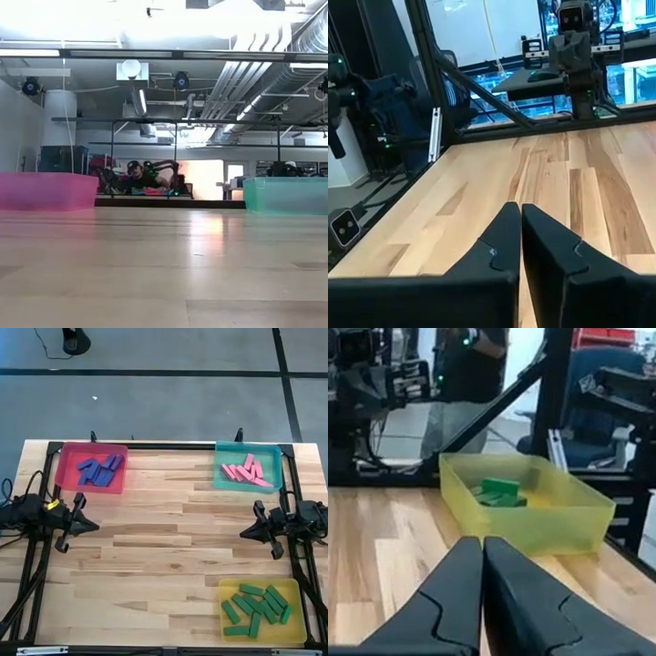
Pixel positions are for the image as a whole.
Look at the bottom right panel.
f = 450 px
[request] Next: the spot at pixel x=526, y=608 or the spot at pixel x=328, y=518, which is closer to the camera?
[A] the spot at pixel x=328, y=518
[B] the spot at pixel x=526, y=608
[reply] [B] the spot at pixel x=526, y=608
[request] How far back from the lens is the spot at pixel x=575, y=512?
[A] 83 cm
[B] 57 cm
[C] 39 cm
[D] 27 cm
[reply] [B] 57 cm
[request] how far between the spot at pixel x=365, y=342 and the spot at pixel x=575, y=512
[A] 75 cm
[B] 16 cm
[C] 35 cm
[D] 161 cm
[reply] [C] 35 cm
[request] Which of the spot at pixel x=350, y=368 and the spot at pixel x=544, y=386 is at the greater distance from the camera?
[A] the spot at pixel x=544, y=386
[B] the spot at pixel x=350, y=368
[reply] [A] the spot at pixel x=544, y=386
